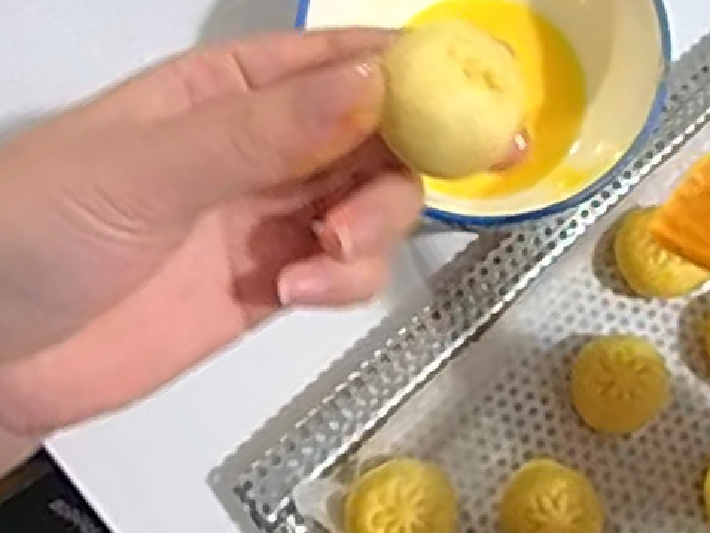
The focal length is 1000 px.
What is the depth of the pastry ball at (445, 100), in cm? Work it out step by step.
Edges: (453, 20), (453, 180)
True span ≈ 3.1 cm
Span in the image = 180 − 20 = 160 px
Distance = focal length × true span / span in the image = 1000 × 3.1 / 160 = 19.4 cm
